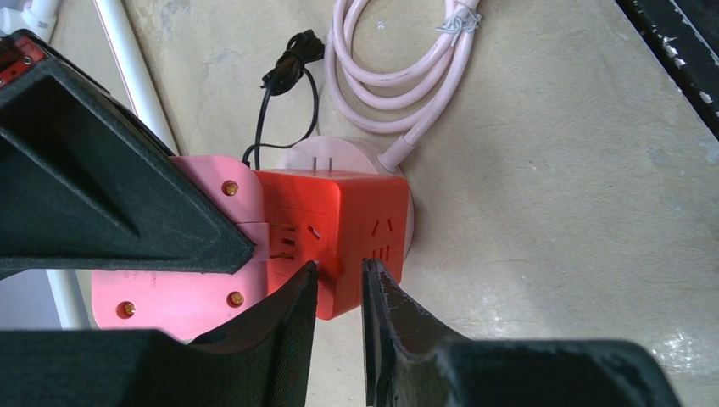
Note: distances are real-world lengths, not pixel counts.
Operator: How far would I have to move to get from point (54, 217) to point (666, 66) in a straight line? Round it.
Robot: 23 cm
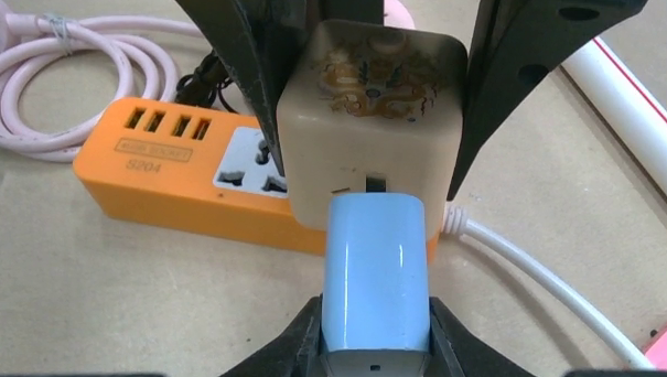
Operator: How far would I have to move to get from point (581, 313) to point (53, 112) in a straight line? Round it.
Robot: 28 cm
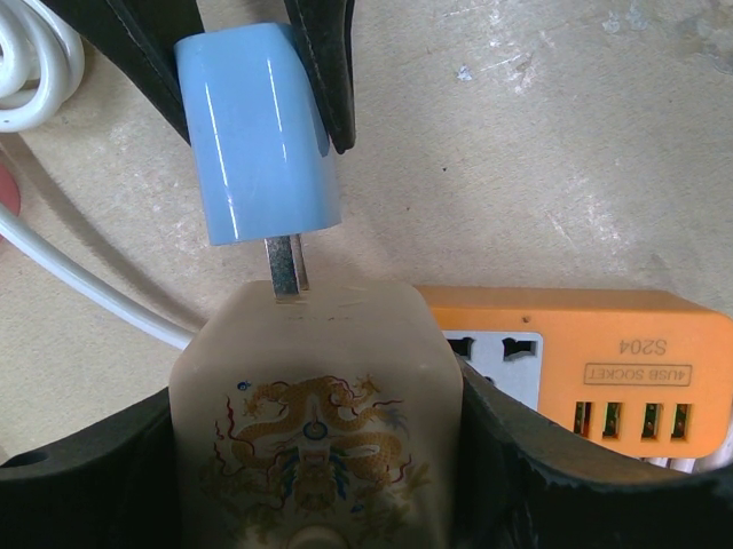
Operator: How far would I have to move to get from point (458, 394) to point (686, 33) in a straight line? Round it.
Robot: 15 cm
